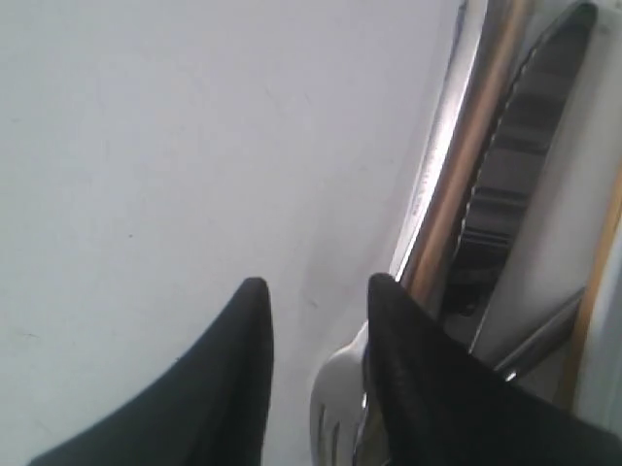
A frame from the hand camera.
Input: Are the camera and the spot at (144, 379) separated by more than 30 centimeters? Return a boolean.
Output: False
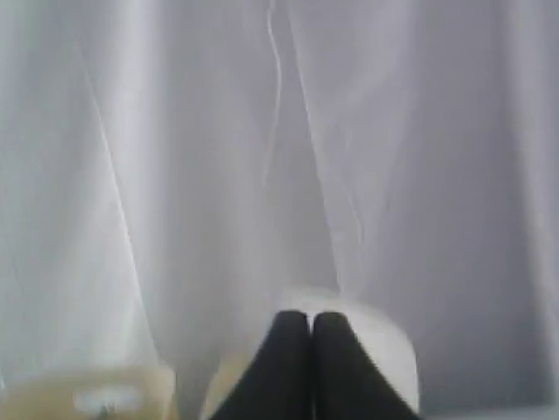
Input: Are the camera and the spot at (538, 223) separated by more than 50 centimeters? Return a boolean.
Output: True
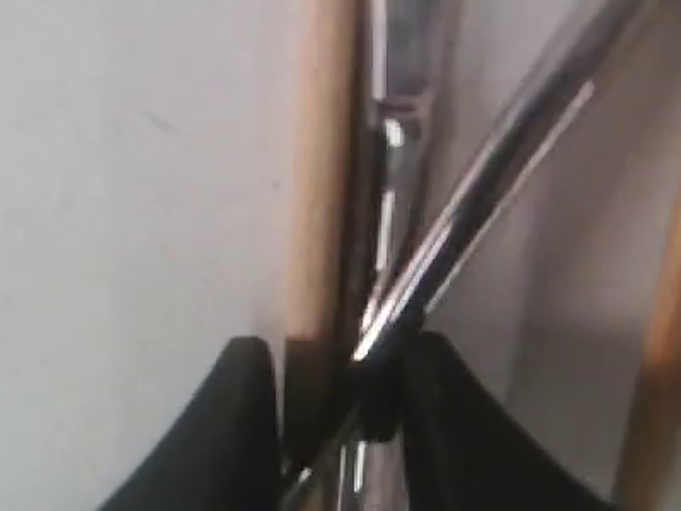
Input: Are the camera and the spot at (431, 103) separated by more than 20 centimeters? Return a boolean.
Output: False
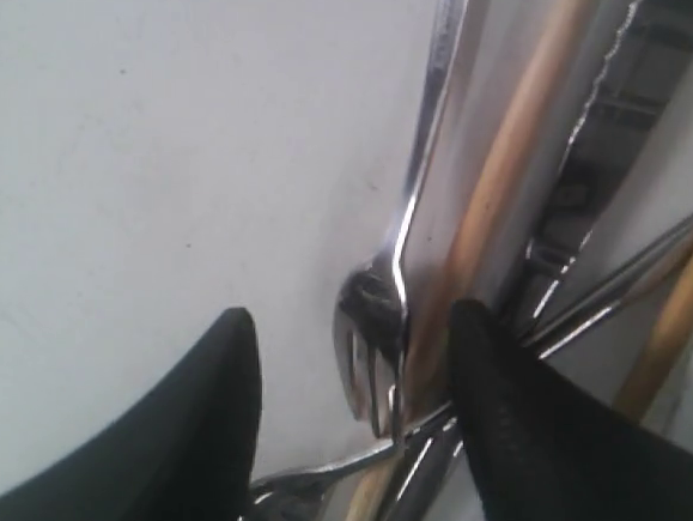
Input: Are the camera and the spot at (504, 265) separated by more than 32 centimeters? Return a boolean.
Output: False
